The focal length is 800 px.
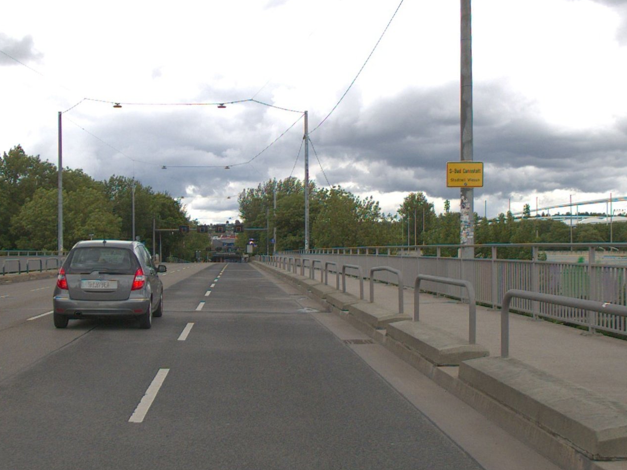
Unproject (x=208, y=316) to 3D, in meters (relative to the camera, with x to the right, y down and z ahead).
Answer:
(-2.23, 1.66, 16.85)

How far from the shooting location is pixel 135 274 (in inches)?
532

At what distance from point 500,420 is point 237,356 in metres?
4.60

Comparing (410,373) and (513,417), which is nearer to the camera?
(513,417)

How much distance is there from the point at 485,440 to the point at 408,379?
280 cm

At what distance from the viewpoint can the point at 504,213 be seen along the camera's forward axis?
64.8 meters

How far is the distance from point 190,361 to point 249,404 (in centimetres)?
284

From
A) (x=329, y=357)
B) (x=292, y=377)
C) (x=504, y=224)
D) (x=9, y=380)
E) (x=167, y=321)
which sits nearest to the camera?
(x=9, y=380)

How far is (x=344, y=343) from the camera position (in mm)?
12457

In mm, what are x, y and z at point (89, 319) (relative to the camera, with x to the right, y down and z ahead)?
(-3854, 1388, 13512)

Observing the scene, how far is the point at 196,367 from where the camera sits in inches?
382

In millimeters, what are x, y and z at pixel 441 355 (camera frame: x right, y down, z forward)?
(1509, 1362, 9495)

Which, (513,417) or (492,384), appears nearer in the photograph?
(513,417)

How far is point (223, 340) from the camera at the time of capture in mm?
12433

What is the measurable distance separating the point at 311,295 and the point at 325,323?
29.1 feet

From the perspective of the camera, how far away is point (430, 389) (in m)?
8.64

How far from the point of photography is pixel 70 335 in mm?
12649

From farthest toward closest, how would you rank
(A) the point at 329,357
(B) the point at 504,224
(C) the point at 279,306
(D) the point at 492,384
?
(B) the point at 504,224, (C) the point at 279,306, (A) the point at 329,357, (D) the point at 492,384

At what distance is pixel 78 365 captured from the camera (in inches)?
383

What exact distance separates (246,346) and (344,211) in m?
50.3

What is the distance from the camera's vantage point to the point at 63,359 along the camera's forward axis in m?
10.2

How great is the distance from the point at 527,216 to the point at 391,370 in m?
55.8

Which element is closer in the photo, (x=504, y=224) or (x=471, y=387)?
(x=471, y=387)
